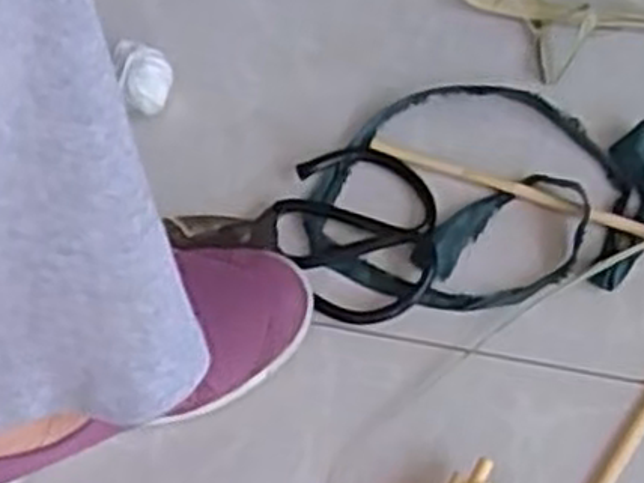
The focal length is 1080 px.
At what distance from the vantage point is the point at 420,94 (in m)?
0.642

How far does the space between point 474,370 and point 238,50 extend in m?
0.247

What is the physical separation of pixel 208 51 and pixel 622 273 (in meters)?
0.281

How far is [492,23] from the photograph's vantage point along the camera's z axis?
0.668 m

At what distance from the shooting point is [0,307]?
1.413 feet

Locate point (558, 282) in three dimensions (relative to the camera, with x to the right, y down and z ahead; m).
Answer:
(0.132, 0.023, 0.592)

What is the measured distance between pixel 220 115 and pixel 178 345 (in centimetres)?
21.9

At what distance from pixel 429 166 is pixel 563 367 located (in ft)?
0.461

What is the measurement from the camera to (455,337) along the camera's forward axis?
23.16 inches

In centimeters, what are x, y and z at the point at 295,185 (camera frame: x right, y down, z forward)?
(-1.5, -3.1, 63.2)

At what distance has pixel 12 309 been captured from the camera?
0.433 meters

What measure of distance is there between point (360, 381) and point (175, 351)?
14.0 centimetres

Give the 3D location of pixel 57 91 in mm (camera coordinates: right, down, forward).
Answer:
(-84, -47, 355)

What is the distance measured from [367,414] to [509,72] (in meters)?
0.226

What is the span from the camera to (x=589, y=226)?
603 mm

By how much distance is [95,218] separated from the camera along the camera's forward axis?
403mm

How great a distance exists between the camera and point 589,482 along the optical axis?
549 mm

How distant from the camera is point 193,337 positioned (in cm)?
48.3
